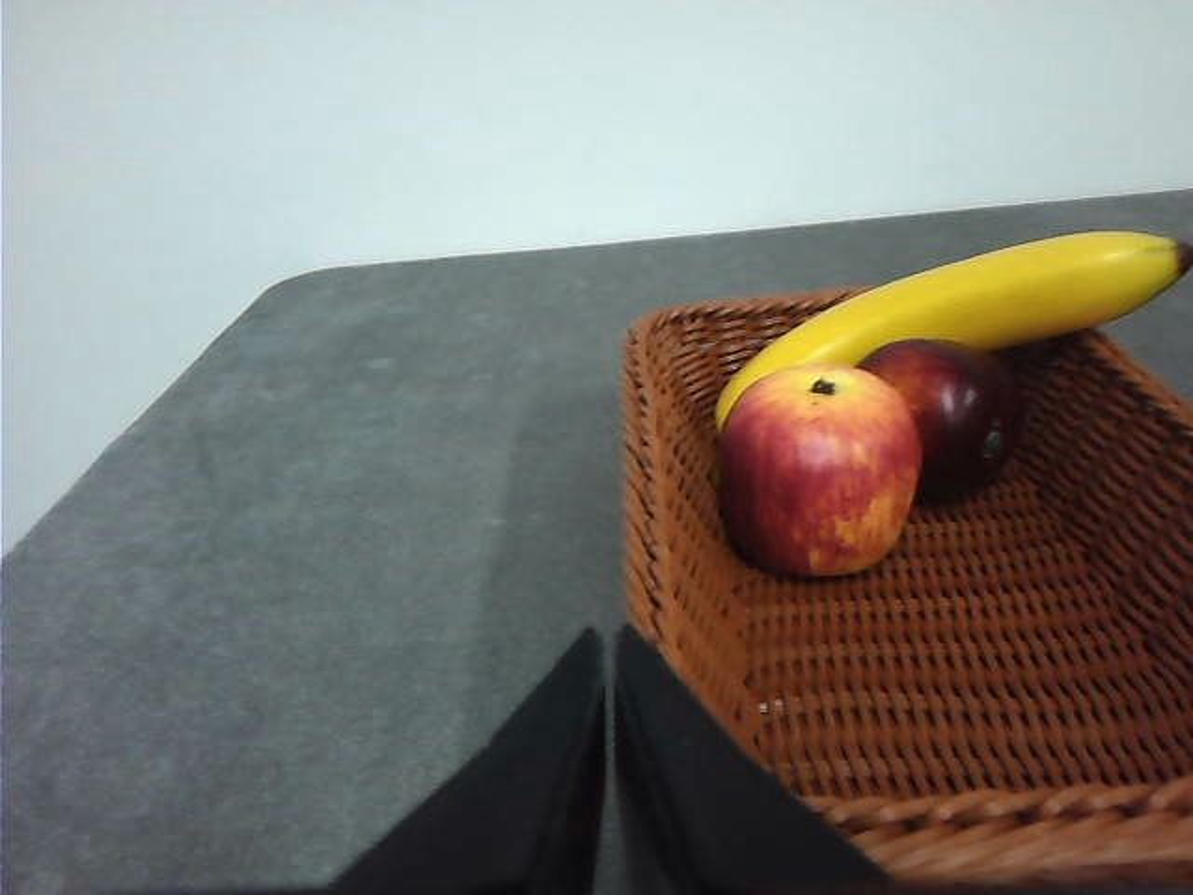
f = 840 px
To reach the apple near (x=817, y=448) in this image, which way should the wicker basket near (x=975, y=700) go vertically?

Up.

Would the apple turn out narrow enough for fingers spreading to 13 cm? (yes/no)

Yes.

Should the apple be slid right or left to be centred horizontally, assuming the camera doesn't move?

Left.

